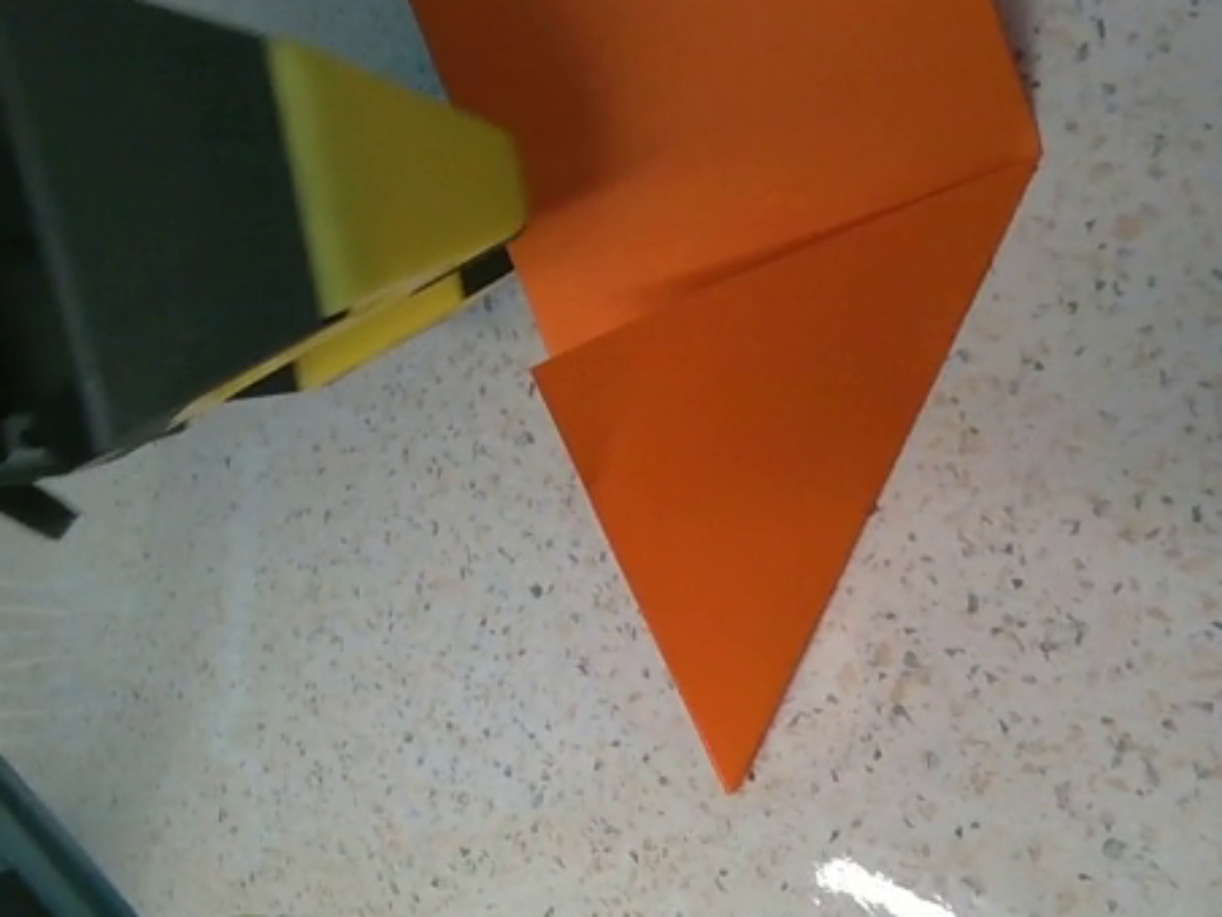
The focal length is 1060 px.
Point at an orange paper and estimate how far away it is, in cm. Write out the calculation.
Pixel: (769, 117)
Opposite edges: (551, 354), (1017, 195)
Apparent size = √((1017 - 551)² + (354 - 195)²) = 492 px
Physical size ≈ 8.8 cm
Depth = focal length × physical size / apparent size = 1060 × 8.8 / 492 = 19.0 cm
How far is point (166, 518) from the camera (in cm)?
40.3
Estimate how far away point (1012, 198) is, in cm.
17.3
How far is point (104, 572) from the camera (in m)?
0.45
